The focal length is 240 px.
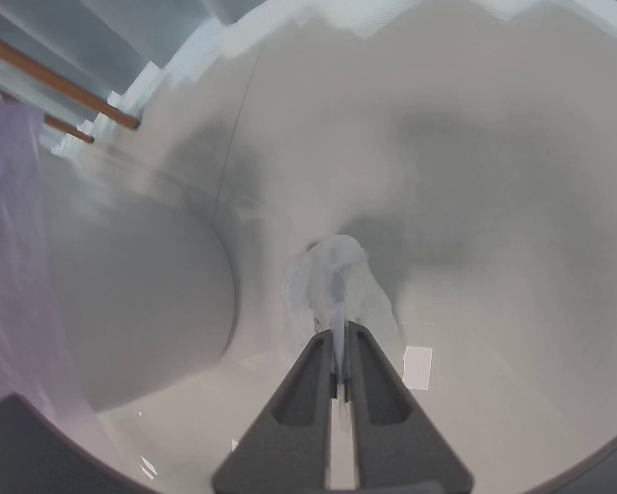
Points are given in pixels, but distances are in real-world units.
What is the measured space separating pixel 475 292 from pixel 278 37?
0.403 m

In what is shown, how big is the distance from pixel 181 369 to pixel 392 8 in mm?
465

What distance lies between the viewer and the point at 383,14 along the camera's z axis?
8.02 inches

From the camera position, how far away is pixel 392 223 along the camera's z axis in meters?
0.179

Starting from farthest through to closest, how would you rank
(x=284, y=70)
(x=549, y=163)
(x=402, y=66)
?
(x=284, y=70)
(x=402, y=66)
(x=549, y=163)

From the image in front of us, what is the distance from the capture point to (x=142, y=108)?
42.0 centimetres

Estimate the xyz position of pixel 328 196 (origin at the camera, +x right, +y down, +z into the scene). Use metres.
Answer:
(0.017, -0.045, 0.205)

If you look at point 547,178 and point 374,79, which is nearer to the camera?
point 547,178

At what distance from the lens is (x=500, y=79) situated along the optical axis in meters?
0.144

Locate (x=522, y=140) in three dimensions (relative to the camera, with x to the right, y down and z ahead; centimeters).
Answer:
(17.9, -8.4, 13.6)

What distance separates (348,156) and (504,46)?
21.8cm

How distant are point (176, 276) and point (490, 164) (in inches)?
10.62

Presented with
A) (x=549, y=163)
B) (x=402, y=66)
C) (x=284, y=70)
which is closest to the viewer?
(x=549, y=163)

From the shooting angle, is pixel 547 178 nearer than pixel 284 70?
Yes

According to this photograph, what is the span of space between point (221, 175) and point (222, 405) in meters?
0.255

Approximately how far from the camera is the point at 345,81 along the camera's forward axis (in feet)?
0.698

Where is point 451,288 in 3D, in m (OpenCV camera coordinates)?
(0.104, 0.033, 0.156)

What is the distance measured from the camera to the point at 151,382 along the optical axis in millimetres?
155

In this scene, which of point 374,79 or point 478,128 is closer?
point 478,128

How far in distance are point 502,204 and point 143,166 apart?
19.78 inches

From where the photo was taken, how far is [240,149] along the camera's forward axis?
260 millimetres

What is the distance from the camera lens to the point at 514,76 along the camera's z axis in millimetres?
137

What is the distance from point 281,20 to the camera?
27.7 cm
